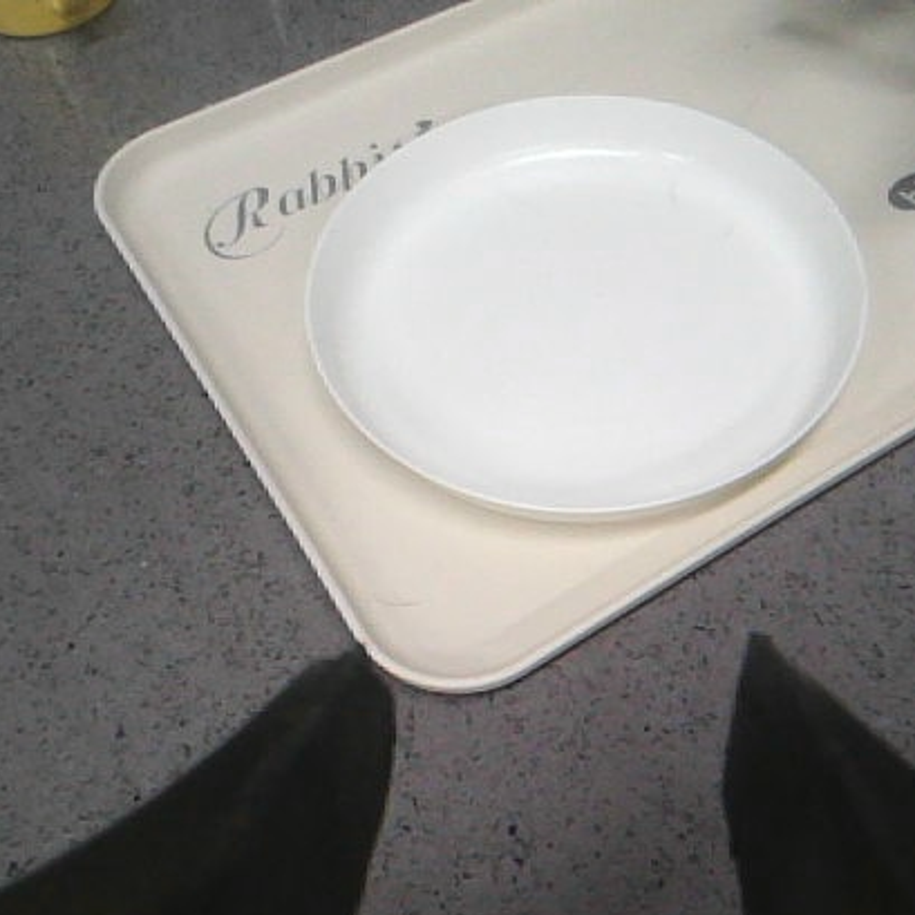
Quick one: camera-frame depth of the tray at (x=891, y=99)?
42.8 centimetres
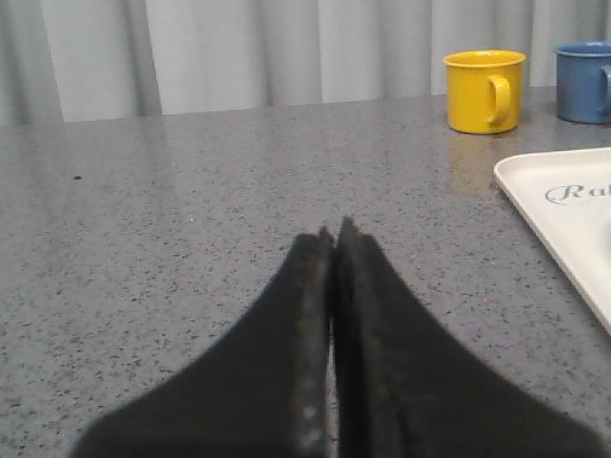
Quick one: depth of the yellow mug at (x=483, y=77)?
53.4 centimetres
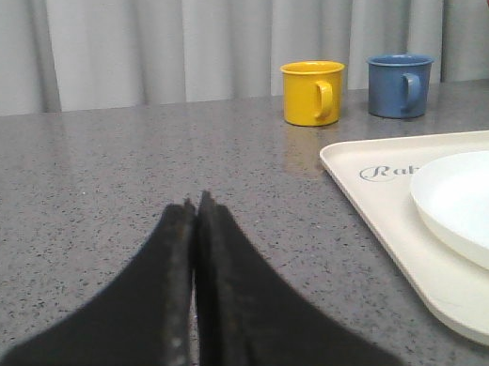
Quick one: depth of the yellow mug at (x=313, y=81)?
53.2 centimetres
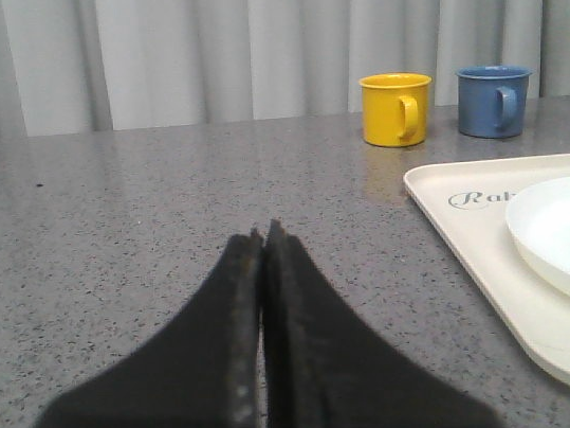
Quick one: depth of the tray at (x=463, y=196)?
41.4 centimetres
